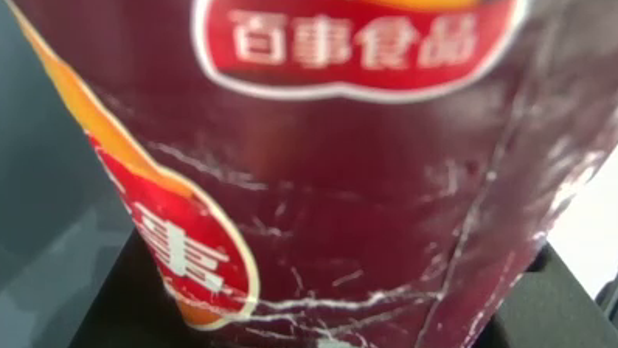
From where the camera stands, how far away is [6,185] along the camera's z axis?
250 mm

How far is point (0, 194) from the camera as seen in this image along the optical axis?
0.812 ft

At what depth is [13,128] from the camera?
0.856ft

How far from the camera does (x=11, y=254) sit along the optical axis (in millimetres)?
237

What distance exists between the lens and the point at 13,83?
0.886 ft
